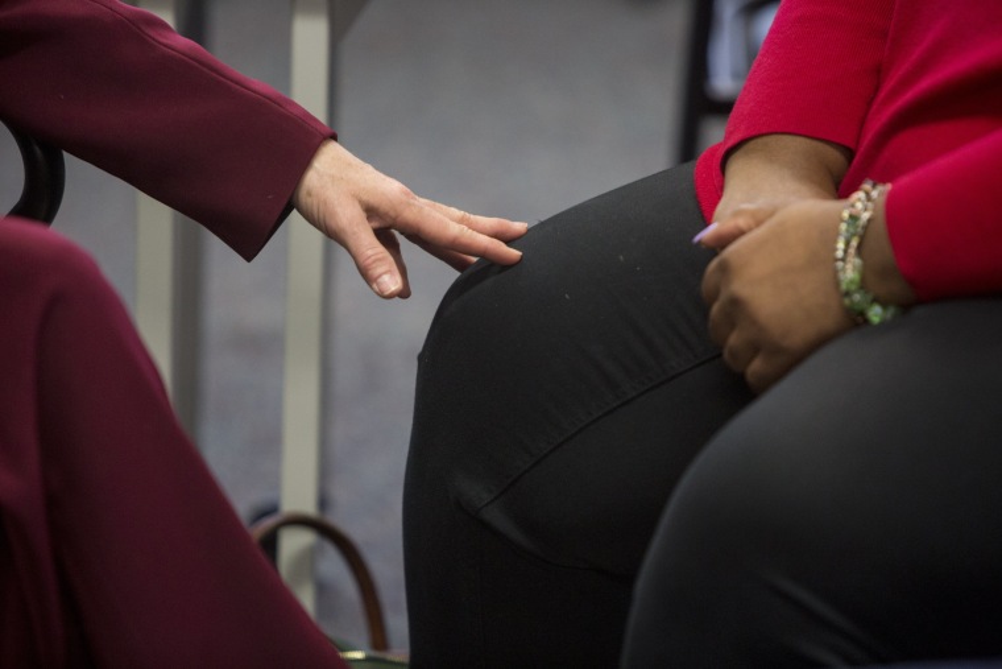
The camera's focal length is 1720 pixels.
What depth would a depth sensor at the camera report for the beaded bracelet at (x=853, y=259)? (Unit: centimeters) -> 101.0 cm from the camera.
